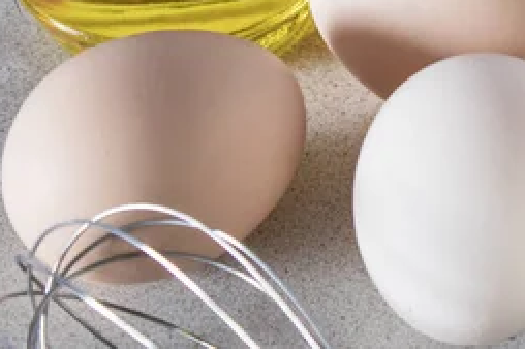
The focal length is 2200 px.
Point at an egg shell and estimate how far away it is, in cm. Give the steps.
Location: (156, 141)
Edges: (3, 178), (302, 106)
Apparent size = √((302 − 3)² + (178 − 106)²) = 308 px
Physical size ≈ 5.3 cm
Depth = focal length × physical size / apparent size = 2200 × 5.3 / 308 = 37.9 cm
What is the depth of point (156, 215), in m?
0.378
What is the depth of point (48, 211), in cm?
37.5
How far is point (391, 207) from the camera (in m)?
0.372
